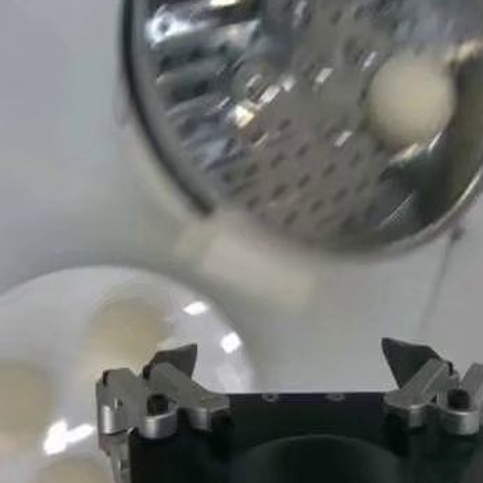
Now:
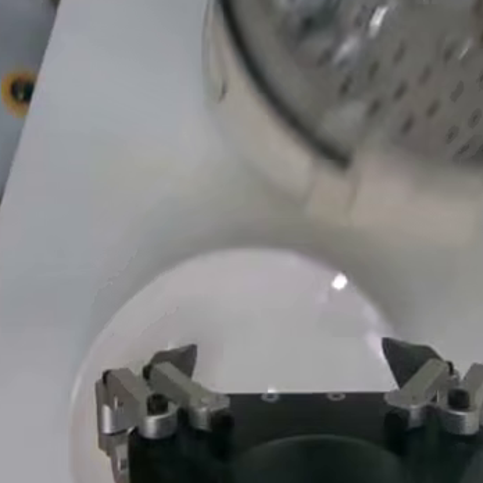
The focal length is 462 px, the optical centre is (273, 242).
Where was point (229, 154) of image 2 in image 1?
[126, 174]
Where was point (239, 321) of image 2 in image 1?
[105, 334]
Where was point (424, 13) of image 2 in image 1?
[311, 98]
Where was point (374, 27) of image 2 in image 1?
[263, 101]
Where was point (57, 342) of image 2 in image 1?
out of view
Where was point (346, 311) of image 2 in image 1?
[211, 339]
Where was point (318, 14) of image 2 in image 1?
[215, 78]
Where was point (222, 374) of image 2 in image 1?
[79, 382]
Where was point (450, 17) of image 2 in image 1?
[335, 103]
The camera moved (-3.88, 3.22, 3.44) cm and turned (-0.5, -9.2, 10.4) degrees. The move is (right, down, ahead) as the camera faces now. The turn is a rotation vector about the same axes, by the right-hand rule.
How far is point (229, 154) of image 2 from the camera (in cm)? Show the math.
In image 1: (126, 174)
Lens distortion: small
Corrected for the turn = (126, 174) rotated by (0.5, 9.2, -10.4) degrees = (194, 193)
Shift in y = 193 - 154 = 39 px
Pixels from centre = 193 - 242 = -49 px
Depth = (focal length × move down - pixels from centre × move ahead) / shift = (462 × 3.22 - (-49) × 3.44) / 39 = (1487.64 - (-168.56)) / 39 = 1656.2 / 39 = 42.5 cm
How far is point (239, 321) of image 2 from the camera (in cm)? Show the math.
In image 1: (105, 334)
Lens distortion: small
Corrected for the turn = (105, 334) rotated by (0.5, 9.2, -10.4) degrees = (203, 347)
Shift in x = 203 - 239 = -36 px
Pixels from centre = 203 - 273 = -70 px
Depth = (focal length × move right - pixels from centre × move ahead) / shift = (462 × (-3.88) - (-70) × 3.44) / (-36) = (-1792.56 - (-240.8)) / (-36) = -1551.76 / (-36) = 43.1 cm
